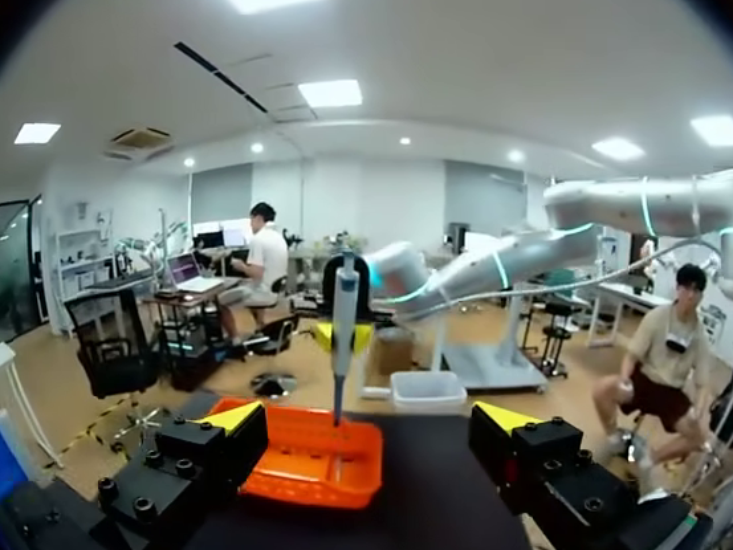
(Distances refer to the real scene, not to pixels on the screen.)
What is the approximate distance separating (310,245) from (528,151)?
4.016 meters

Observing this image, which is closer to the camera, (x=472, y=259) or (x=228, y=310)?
(x=472, y=259)

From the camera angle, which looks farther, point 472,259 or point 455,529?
point 472,259

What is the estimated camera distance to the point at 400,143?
4.119 meters

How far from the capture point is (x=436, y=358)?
173.4 centimetres

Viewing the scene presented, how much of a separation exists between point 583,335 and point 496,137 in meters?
2.959

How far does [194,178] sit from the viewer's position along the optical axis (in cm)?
519.7

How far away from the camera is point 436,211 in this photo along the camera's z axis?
5011 mm

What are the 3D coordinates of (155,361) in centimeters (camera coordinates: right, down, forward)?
(-113.1, 42.8, 114.4)

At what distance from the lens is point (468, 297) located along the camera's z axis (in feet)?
1.750

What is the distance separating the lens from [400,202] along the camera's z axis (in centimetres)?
500.6

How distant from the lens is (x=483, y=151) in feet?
13.250

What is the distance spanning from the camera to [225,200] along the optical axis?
5242 millimetres

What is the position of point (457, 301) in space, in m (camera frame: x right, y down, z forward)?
(0.180, 0.050, 0.534)

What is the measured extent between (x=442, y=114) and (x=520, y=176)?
9.090ft

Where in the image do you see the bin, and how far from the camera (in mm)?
(313, 471), 383 mm

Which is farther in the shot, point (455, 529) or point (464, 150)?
point (464, 150)

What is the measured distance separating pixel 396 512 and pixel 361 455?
13.4 centimetres

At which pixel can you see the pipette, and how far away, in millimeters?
[342,324], 305 millimeters
